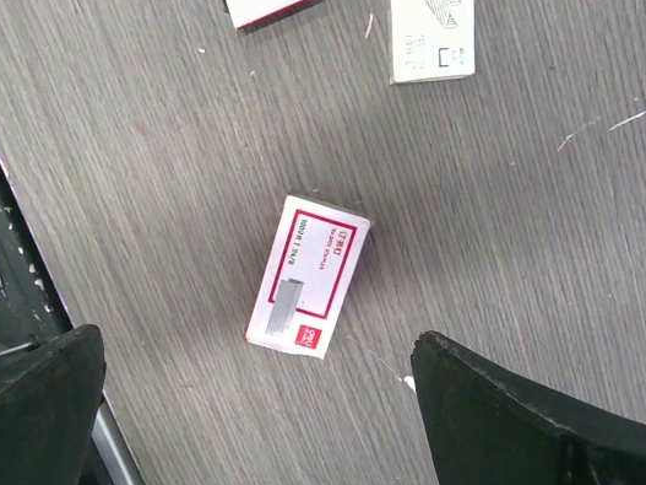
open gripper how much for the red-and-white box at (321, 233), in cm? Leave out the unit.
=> 3.6
